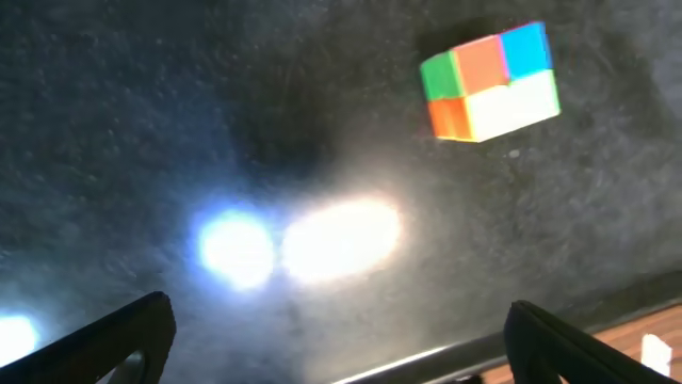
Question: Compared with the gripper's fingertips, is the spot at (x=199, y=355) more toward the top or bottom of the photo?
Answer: Bottom.

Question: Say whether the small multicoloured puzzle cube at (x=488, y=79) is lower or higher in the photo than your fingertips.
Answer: Higher.

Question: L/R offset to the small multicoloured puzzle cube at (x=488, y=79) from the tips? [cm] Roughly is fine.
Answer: 7 cm to the right.

